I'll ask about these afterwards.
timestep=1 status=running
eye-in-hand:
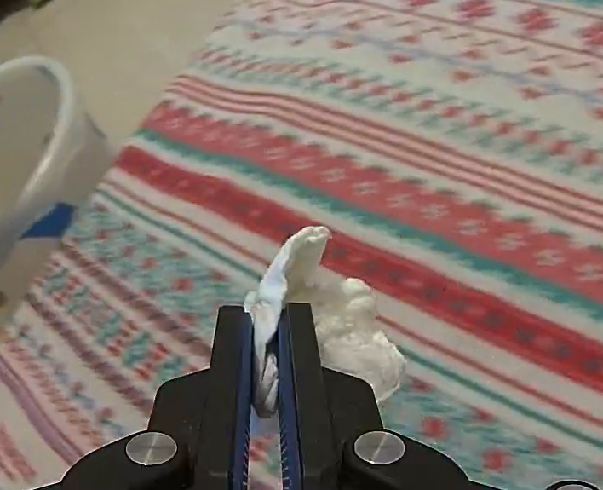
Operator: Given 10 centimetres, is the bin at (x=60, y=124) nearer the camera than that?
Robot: Nope.
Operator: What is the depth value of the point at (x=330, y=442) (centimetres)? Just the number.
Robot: 7.4
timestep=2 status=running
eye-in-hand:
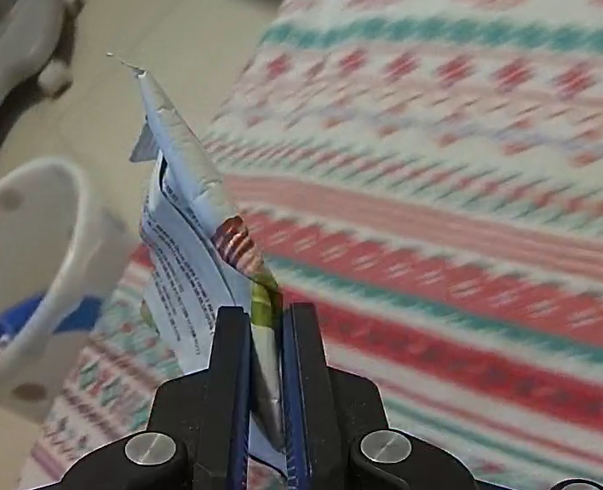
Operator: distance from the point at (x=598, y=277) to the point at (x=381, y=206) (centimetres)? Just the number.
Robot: 8.8
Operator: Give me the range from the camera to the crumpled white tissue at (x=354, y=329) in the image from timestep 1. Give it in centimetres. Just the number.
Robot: 11.9
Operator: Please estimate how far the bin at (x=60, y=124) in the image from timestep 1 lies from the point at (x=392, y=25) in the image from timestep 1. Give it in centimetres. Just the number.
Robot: 18.3
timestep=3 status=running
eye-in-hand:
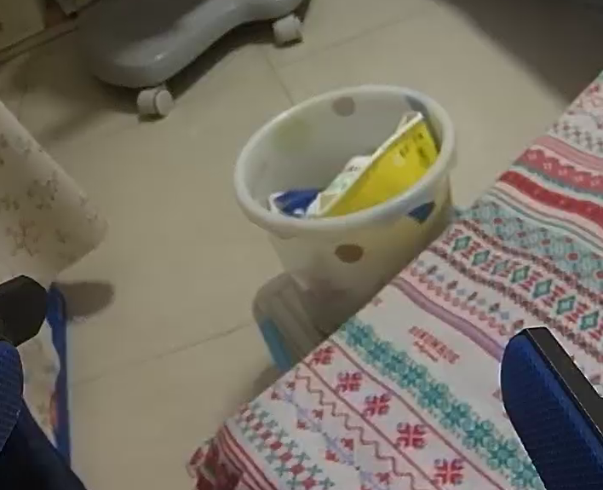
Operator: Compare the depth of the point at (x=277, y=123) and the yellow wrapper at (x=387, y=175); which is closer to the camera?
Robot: yellow wrapper at (x=387, y=175)
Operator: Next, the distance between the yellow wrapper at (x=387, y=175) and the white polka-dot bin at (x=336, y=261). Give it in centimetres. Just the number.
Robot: 7.2
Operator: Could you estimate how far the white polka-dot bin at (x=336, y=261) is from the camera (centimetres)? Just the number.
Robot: 46.1
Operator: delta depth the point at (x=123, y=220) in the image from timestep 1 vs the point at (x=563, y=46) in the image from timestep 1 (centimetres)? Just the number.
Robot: 5.0
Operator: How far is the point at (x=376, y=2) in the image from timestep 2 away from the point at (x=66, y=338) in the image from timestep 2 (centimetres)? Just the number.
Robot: 24.6
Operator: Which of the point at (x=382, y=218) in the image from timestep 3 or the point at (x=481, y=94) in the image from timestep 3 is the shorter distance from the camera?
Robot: point at (x=382, y=218) in the image from timestep 3
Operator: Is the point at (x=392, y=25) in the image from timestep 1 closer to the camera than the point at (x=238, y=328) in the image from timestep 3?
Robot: Yep.
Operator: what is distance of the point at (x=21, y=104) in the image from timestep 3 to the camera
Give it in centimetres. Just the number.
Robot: 133.5
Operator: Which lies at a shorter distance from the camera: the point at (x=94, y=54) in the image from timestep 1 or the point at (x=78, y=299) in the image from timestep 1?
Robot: point at (x=78, y=299) in the image from timestep 1
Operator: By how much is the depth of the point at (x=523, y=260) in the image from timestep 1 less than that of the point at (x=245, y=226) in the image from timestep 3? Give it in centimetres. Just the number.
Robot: 69.1
